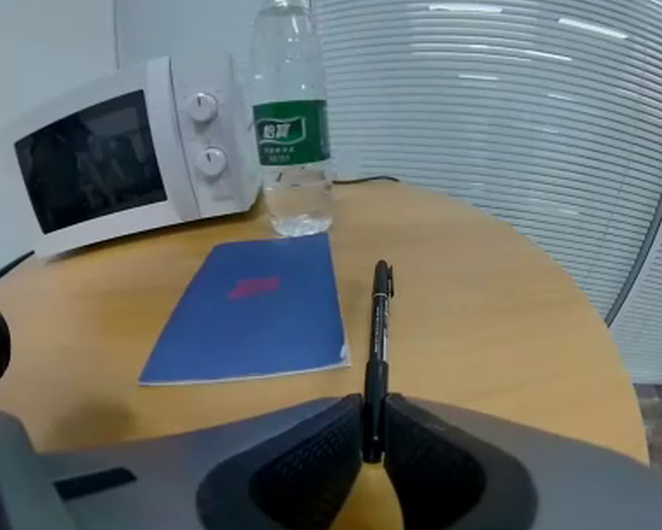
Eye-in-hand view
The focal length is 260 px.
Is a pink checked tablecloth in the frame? no
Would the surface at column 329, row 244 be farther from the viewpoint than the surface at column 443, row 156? no
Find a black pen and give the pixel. column 379, row 323
